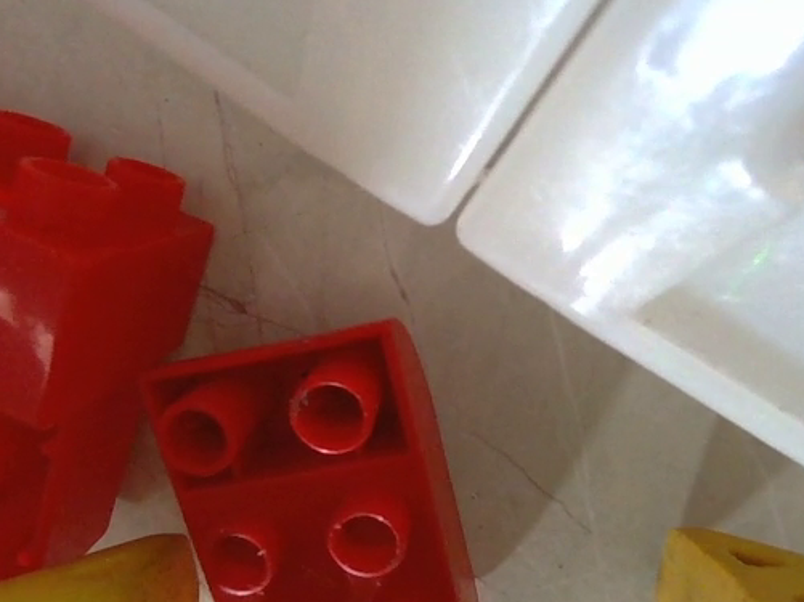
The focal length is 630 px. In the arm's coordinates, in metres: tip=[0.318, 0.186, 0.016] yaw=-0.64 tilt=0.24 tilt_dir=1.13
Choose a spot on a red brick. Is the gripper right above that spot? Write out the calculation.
Red brick: at (326, 520)
Going straight down, the gripper lands at: (426, 567)
Error right in the image: about -0.011 m
Error up in the image: about 0.016 m
Image right, in the arm's axes = (cos(yaw), sin(yaw)) = (cos(-0.64), sin(-0.64)) = (0.802, -0.597)
Image up, in the arm's axes = (-sin(yaw), cos(yaw)) = (0.597, 0.802)
Move = error right * image right + error up * image up = -0.011 * (0.802, -0.597) + 0.016 * (0.597, 0.802) = (0.001, 0.019) m
New position = tip + move = (0.318, 0.186) + (0.001, 0.019) = (0.319, 0.205) m
Length of the move = sqrt(0.001^2 + 0.019^2) = 0.019 m
Lined up (within 0.02 m)? 0.019 < 0.02, so yes
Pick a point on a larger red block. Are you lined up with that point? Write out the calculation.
Larger red block: at (7, 360)
Going straight down, the gripper lands at: (426, 567)
Error right in the image: about -0.039 m
Error up in the image: about 0.039 m
Image right, in the arm's axes = (cos(yaw), sin(yaw)) = (cos(-0.64), sin(-0.64)) = (0.802, -0.597)
Image up, in the arm's axes = (-sin(yaw), cos(yaw)) = (0.597, 0.802)
Move = error right * image right + error up * image up = -0.039 * (0.802, -0.597) + 0.039 * (0.597, 0.802) = (-0.008, 0.055) m
New position = tip + move = (0.318, 0.186) + (-0.008, 0.055) = (0.310, 0.241) m
Length of the move = sqrt((-0.008)^2 + 0.055^2) = 0.056 m
Lined up (within 0.02 m)? 0.056 >= 0.02, so no
